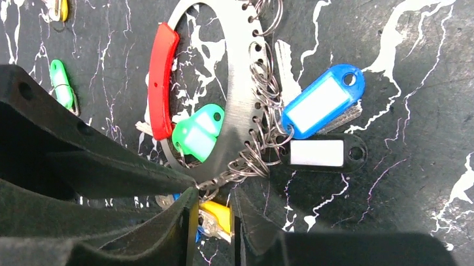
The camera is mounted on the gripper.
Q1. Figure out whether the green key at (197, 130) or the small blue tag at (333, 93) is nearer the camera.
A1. small blue tag

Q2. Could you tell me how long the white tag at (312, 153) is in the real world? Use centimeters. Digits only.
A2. 3.0

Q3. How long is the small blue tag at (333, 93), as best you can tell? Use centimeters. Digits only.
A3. 4.9

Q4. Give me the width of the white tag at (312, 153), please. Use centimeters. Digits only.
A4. 1.4

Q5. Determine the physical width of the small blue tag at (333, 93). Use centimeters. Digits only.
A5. 2.1

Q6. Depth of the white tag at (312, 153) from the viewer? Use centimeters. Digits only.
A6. 16.0

